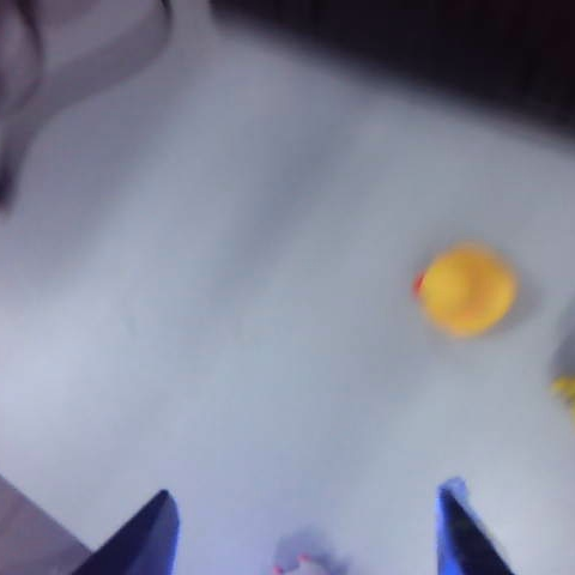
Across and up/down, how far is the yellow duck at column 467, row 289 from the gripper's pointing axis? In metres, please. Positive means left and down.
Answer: [-0.062, 0.065]
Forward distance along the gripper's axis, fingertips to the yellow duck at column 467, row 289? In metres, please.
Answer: 0.175
